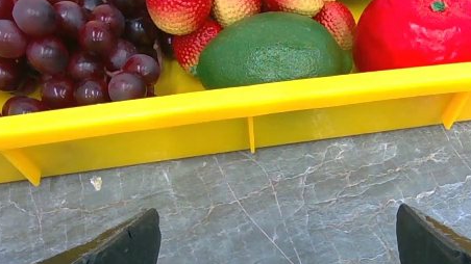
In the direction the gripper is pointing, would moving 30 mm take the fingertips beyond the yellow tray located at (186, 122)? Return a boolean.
False
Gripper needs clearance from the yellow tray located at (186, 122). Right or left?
Right.
